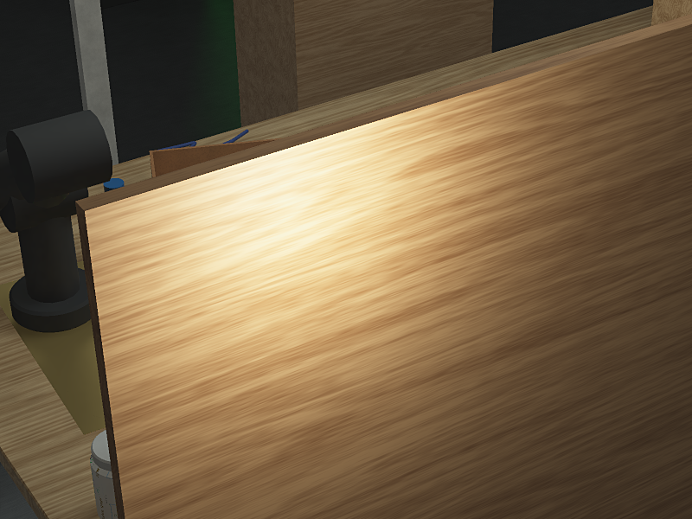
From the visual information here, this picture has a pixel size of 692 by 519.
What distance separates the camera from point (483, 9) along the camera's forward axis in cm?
358.1

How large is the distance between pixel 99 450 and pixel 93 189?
2.631ft

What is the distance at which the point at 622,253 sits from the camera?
1.674 m

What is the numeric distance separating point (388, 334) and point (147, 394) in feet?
0.884

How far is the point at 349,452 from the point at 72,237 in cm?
68.1

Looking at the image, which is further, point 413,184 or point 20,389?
point 20,389

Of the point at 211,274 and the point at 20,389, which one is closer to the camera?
the point at 211,274

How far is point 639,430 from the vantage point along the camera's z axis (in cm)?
184.6

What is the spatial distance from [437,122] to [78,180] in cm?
63.3

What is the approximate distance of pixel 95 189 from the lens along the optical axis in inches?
96.55

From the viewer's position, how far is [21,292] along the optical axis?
2136mm

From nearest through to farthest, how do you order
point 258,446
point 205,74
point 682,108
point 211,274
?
point 211,274, point 258,446, point 682,108, point 205,74

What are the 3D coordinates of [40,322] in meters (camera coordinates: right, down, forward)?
(-0.426, 0.087, 2.099)

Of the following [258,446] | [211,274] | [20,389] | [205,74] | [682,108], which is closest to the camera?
[211,274]

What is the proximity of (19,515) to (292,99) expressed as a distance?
1.124m

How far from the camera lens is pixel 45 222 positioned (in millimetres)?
2045

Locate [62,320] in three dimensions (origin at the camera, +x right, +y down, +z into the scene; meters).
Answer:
(-0.395, 0.085, 2.101)

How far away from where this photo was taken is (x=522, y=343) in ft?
5.417

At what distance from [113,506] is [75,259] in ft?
1.581

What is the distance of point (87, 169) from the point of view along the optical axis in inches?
74.83

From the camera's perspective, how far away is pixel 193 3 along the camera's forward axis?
16.522 feet

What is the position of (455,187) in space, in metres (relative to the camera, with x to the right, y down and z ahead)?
(0.108, -0.071, 1.488)
